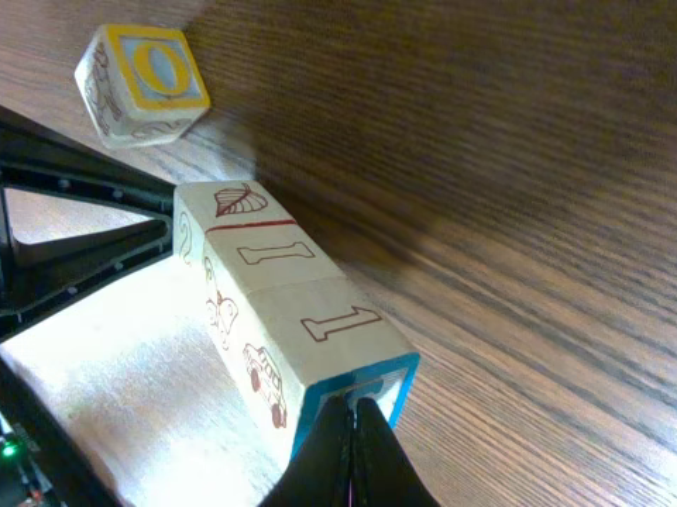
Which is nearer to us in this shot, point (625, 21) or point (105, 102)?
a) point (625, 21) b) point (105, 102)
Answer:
a
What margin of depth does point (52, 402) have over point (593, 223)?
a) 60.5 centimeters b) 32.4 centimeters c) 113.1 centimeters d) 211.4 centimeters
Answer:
b
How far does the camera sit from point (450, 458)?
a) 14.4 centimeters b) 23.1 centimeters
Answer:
a
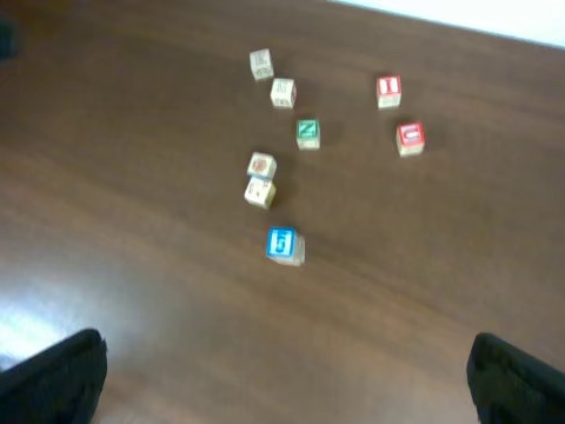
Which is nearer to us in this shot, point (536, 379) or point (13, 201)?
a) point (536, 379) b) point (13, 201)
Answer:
a
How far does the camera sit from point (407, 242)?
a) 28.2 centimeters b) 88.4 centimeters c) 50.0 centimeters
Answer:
c
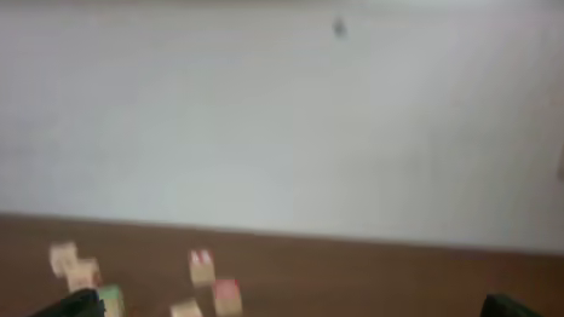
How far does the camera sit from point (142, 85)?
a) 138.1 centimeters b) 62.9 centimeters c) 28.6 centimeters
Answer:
b
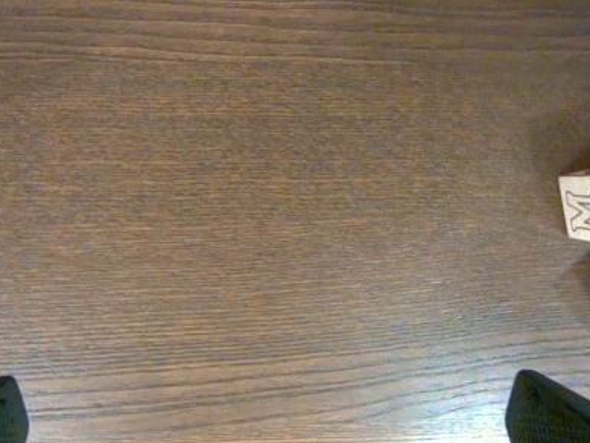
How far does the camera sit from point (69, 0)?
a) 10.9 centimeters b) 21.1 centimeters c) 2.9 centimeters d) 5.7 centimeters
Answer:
b
